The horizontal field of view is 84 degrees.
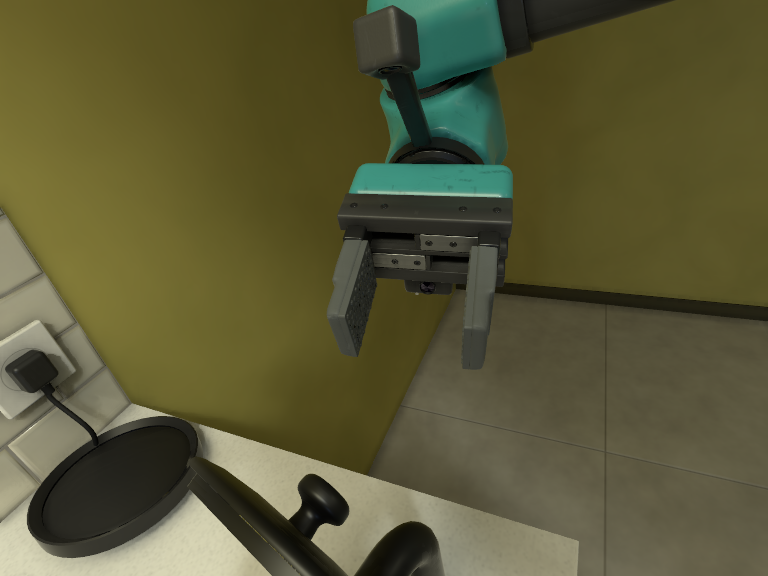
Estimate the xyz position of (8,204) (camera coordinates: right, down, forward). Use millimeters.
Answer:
(-426, -95, 487)

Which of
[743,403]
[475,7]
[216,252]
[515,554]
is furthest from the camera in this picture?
[743,403]

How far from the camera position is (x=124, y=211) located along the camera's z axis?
0.611 meters

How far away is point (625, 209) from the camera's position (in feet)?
5.998

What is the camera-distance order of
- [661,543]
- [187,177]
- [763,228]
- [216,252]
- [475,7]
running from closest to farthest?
[475,7]
[187,177]
[216,252]
[661,543]
[763,228]

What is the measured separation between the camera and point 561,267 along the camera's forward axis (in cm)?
208.7

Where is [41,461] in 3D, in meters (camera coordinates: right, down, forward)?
(-0.431, 0.218, 0.540)

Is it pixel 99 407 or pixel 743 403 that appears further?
pixel 743 403

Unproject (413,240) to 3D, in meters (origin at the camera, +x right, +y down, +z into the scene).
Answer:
(0.017, -0.028, 0.254)

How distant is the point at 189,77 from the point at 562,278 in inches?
74.22

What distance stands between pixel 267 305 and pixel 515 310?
153.9 cm

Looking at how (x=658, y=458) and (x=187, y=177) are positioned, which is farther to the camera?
(x=658, y=458)

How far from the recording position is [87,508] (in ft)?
1.549

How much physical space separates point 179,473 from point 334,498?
0.423 meters

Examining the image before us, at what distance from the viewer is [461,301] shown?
228.9cm

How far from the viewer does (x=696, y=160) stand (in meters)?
1.633

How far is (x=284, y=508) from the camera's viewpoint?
18.54 inches

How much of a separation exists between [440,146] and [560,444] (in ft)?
4.959

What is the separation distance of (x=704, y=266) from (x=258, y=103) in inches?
75.36

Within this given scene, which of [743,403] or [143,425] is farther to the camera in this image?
[743,403]

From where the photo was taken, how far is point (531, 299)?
2.215m

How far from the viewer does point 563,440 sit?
1510mm

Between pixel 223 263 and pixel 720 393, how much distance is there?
1777mm
